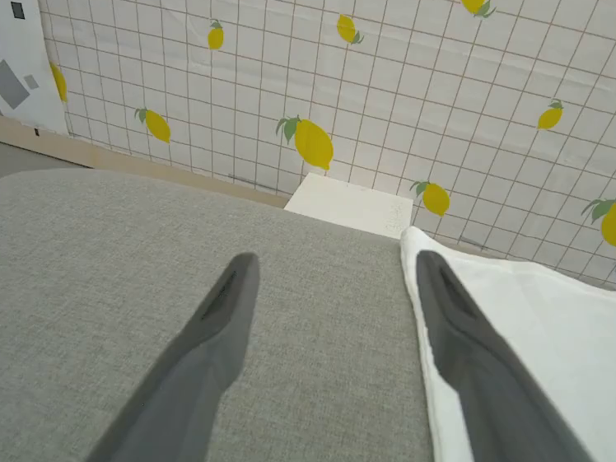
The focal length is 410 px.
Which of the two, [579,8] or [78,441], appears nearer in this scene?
[78,441]

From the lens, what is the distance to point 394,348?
20.7cm

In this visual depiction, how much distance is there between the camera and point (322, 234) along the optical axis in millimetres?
298

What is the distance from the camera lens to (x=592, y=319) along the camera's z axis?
0.820 ft

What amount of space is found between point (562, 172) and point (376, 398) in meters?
0.69

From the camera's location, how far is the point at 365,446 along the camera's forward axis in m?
0.16

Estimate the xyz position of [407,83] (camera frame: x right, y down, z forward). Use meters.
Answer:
(0.171, -0.256, 0.699)

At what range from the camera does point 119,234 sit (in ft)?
0.88

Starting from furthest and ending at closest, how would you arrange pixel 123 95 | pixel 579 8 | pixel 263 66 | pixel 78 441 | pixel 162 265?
pixel 123 95
pixel 263 66
pixel 579 8
pixel 162 265
pixel 78 441

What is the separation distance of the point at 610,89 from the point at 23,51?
113.1 centimetres

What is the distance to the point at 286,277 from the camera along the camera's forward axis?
0.806ft

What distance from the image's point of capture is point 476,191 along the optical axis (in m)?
0.77

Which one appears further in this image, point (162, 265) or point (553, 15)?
point (553, 15)

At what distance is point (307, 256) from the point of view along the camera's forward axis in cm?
26.9

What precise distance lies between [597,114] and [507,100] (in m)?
0.14

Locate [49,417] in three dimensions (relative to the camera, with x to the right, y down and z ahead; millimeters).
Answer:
(-101, 73, 158)

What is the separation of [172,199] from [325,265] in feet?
0.45

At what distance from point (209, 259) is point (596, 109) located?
0.69m

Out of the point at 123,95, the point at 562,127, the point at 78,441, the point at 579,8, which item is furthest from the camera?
the point at 123,95

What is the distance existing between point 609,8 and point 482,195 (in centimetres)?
34.4

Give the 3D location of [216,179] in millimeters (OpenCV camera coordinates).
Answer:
(-207, -116, 923)

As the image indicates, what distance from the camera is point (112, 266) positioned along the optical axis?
9.35 inches

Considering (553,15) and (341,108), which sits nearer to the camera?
(553,15)
